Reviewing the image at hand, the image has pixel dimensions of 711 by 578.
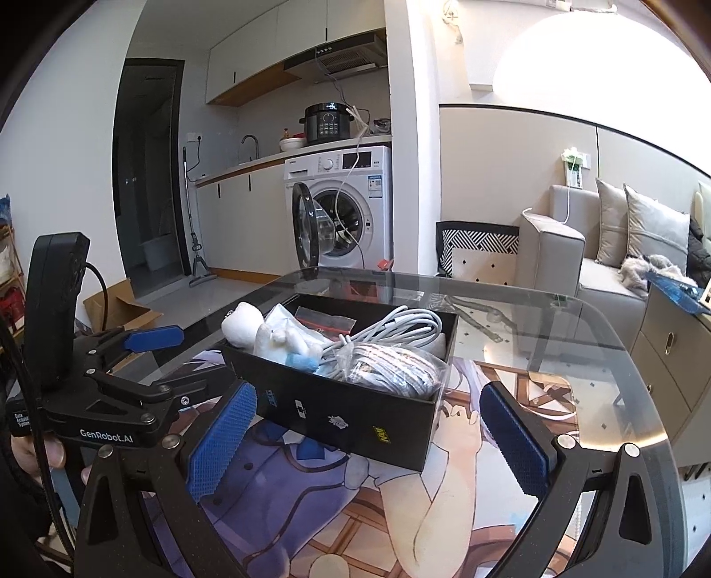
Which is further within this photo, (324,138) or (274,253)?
(274,253)

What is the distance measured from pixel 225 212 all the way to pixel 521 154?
2097mm

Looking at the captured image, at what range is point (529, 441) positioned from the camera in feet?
0.218

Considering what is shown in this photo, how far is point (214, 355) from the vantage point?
31.3 centimetres

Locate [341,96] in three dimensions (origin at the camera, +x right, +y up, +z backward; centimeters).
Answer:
(-20.1, 151.9, -152.2)

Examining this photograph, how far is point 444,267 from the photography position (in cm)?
172.5

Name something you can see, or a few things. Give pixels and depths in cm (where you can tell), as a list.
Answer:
- coiled white cable (400, 325)
- black box (338, 414): 17.3 cm

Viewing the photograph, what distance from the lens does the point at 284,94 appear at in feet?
5.515

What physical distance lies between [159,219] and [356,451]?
3429 mm

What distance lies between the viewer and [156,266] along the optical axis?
2.558 m

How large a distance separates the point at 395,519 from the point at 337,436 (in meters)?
0.075

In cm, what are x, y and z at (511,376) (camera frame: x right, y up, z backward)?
(15.2, -7.3, -25.7)

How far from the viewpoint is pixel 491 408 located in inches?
3.77

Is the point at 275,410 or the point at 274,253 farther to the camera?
the point at 274,253

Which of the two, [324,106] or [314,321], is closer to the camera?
[314,321]

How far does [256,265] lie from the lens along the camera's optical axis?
189.1 centimetres

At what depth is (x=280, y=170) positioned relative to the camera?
144.9cm

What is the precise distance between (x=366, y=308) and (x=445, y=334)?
80mm
